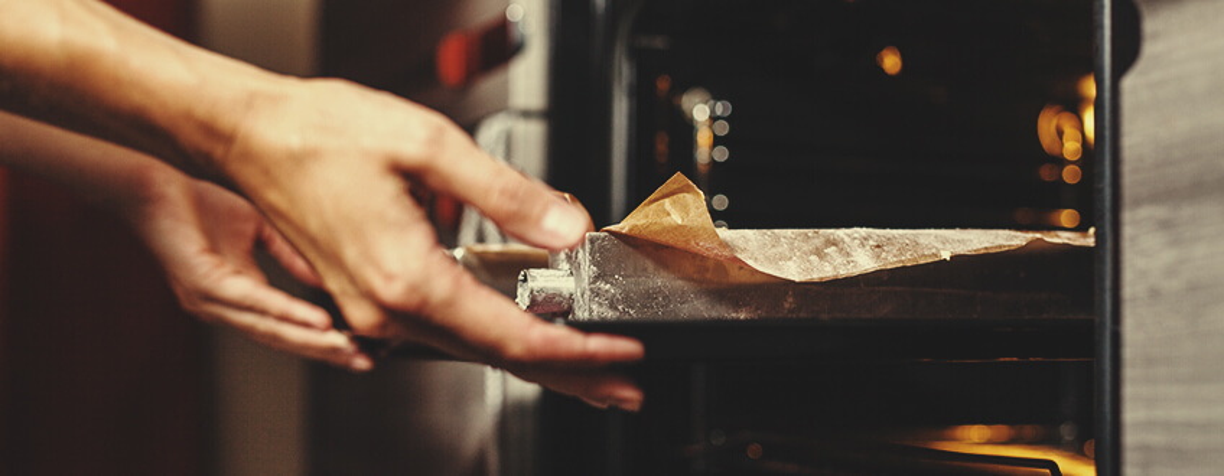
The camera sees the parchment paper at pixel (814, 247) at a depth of 56.1 centimetres.
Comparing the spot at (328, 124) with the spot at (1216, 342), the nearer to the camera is the spot at (1216, 342).
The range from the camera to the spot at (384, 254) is 50.2 centimetres.
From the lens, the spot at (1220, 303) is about 42.9 centimetres away.
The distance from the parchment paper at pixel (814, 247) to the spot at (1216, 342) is 18.3 centimetres.
